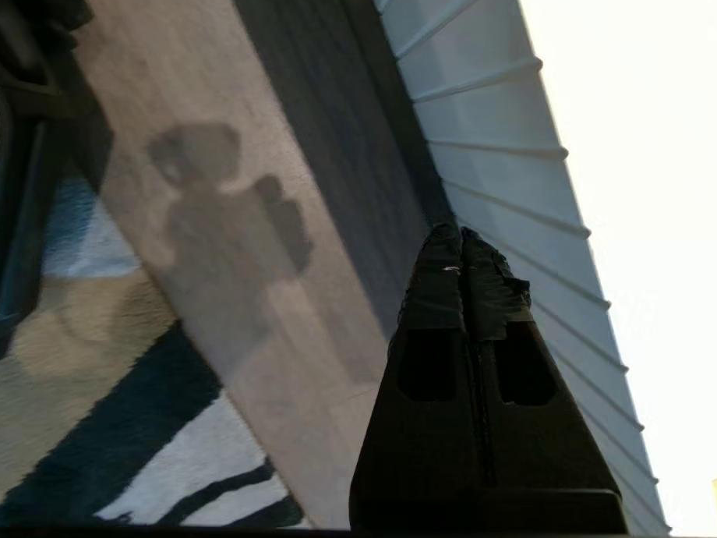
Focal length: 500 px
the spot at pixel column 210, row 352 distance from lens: 551 millimetres
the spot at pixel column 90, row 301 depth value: 526 millimetres
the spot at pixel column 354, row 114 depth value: 493 millimetres
